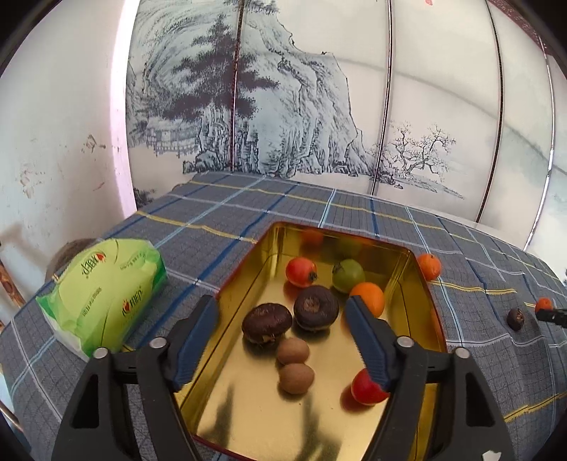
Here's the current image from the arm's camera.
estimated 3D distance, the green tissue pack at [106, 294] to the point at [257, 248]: 15 centimetres.
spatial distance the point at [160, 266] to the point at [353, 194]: 50 centimetres.
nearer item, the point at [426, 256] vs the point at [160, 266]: The point at [160, 266].
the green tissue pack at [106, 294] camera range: 13 centimetres.
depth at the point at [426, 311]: 16 centimetres.
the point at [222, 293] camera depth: 16 centimetres.
